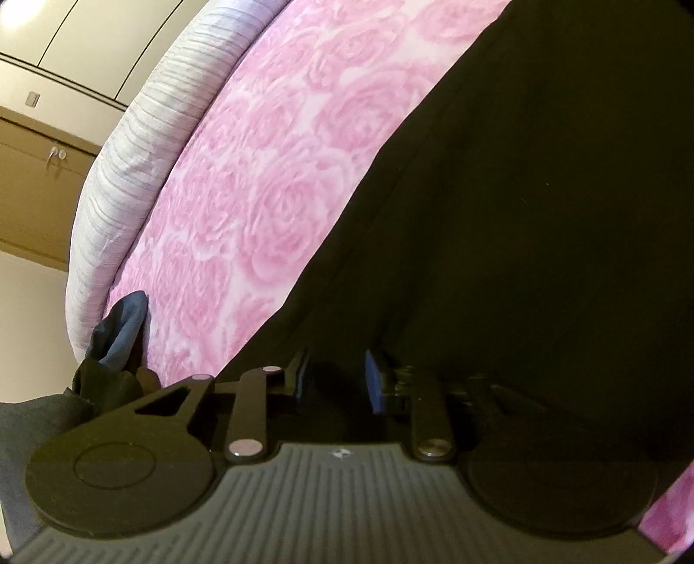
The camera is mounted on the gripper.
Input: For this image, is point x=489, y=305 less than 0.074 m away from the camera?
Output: No.
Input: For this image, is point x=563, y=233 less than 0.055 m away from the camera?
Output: No.
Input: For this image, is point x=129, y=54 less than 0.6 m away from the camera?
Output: No.
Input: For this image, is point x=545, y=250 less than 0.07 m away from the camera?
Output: No.
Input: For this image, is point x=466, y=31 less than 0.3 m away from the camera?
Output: Yes.
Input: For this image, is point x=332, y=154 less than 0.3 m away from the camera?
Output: Yes.
